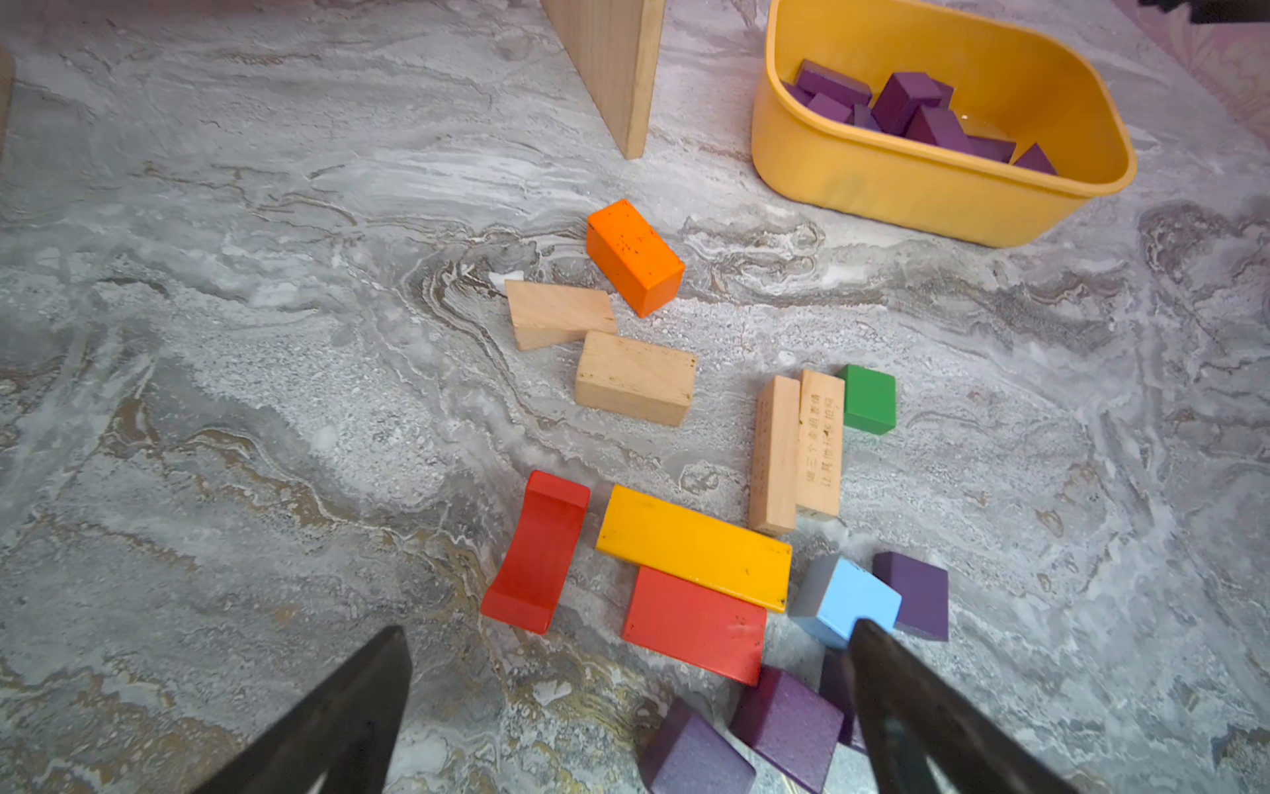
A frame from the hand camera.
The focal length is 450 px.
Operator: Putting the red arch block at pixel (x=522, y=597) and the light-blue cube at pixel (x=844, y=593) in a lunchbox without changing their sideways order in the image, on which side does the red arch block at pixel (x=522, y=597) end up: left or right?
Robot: Left
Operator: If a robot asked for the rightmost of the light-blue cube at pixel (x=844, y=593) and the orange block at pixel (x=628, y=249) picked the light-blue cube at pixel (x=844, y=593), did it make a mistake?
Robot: No
